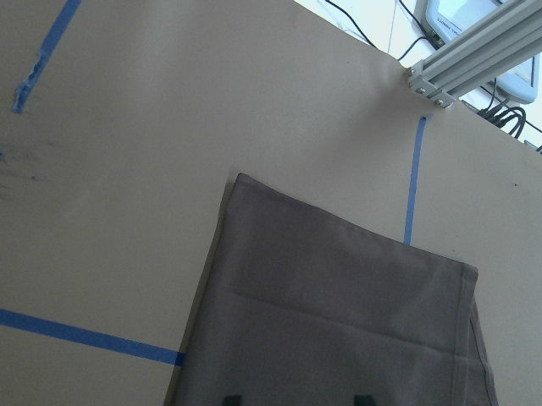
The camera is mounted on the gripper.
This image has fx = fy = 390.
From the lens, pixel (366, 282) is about 39.7 centimetres away.
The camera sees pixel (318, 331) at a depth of 36.5 centimetres.
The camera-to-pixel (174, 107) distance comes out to 31.9 centimetres.
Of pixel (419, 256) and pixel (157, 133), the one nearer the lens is pixel (157, 133).
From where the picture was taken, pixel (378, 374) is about 39.4 centimetres away.
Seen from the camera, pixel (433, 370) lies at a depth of 43.1 centimetres.
